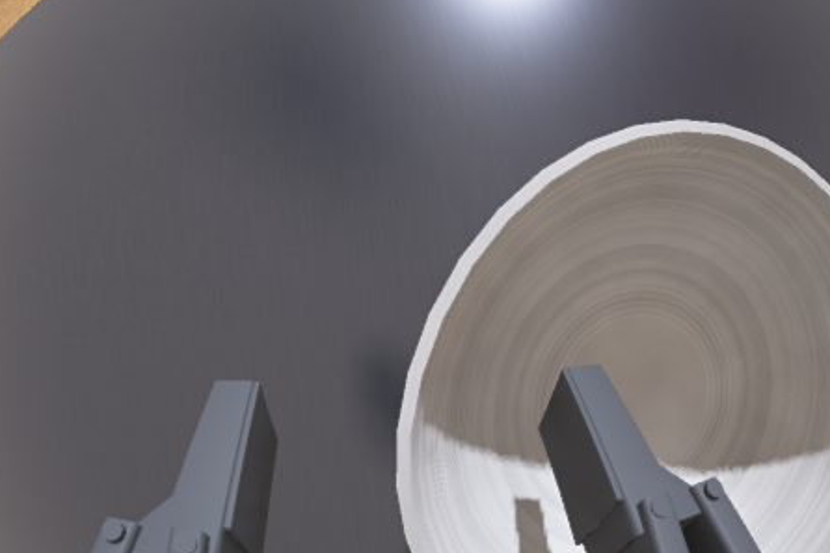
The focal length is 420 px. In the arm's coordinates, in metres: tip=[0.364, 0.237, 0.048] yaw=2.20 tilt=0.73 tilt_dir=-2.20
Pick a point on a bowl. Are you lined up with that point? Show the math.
Bowl: at (683, 337)
Spot straight below the gripper: (436, 380)
Offset right in the image ≈ 0.094 m
Offset up in the image ≈ 0.011 m
Image right, in the arm's axes = (cos(yaw), sin(yaw)) = (cos(2.20), sin(2.20)) = (-0.589, 0.808)
Image up, in the arm's axes = (-sin(yaw), cos(yaw)) = (-0.808, -0.589)
Move = offset right × image right + offset up × image up = 0.094 × (-0.589, 0.808) + 0.011 × (-0.808, -0.589) = (-0.064, 0.069) m
New position = tip + move = (0.364, 0.237) + (-0.064, 0.069) = (0.300, 0.306) m
Length of the move = √((-0.064)² + 0.069²) = 0.094 m
Lined up (within 0.02 m)? 0.094 ≥ 0.02, so no
